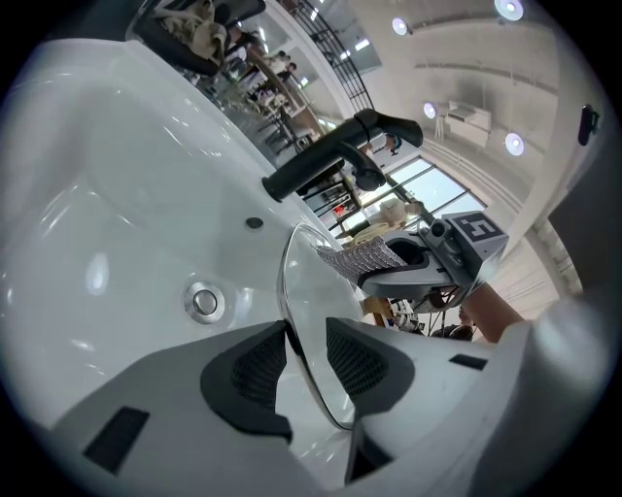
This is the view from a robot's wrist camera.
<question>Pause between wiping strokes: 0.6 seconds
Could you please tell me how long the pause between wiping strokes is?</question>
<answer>The pause between wiping strokes is 0.6 seconds.</answer>
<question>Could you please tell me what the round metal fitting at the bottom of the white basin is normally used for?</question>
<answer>It is a drain, normally used to let water out of the basin.</answer>
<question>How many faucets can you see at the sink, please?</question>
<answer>There is one faucet at the sink.</answer>
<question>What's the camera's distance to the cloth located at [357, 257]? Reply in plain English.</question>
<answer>The camera is 130 millimetres from the cloth located at [357, 257].</answer>
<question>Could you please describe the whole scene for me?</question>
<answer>A gripper is holding a clear, rounded object with a thin rim over a glossy white sink with a black faucet. A second gripper on the right holds a grey, textured piece of material close to it. Behind the sink is a bright indoor space with round ceiling lights, large windows and some people in the distance.</answer>
